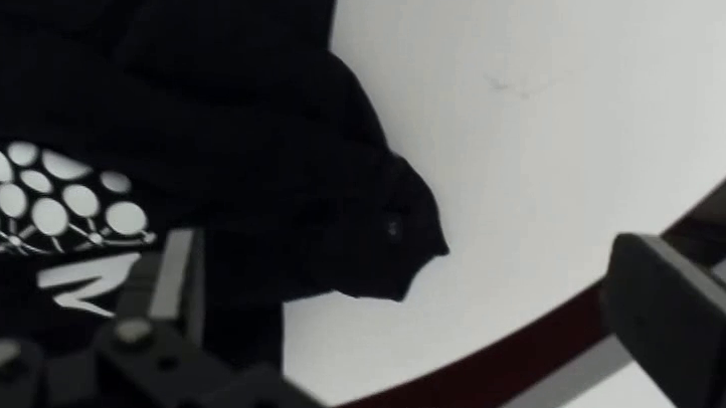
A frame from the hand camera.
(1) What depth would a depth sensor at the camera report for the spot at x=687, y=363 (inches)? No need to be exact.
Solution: 6 inches
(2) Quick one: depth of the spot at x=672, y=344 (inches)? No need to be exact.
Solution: 6 inches
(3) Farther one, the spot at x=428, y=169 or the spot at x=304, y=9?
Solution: the spot at x=428, y=169
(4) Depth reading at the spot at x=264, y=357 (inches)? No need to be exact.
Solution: 17 inches
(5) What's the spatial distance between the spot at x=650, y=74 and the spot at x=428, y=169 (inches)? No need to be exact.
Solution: 5 inches
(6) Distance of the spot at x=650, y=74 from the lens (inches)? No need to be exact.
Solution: 15 inches
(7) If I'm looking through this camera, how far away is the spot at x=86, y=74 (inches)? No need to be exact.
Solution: 14 inches
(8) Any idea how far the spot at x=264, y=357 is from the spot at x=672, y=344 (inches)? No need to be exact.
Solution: 12 inches
